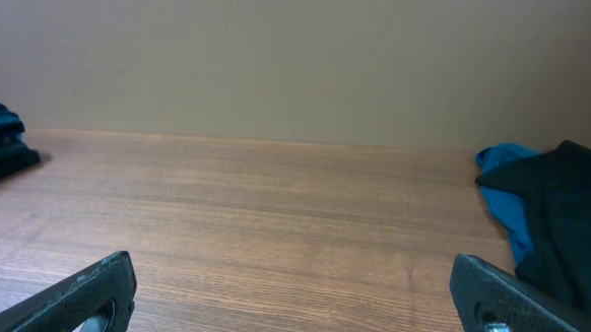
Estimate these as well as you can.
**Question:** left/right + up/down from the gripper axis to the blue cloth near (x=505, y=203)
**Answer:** 266 mm to the right and 172 mm down

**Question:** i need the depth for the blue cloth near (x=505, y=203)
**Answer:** roughly 427 mm

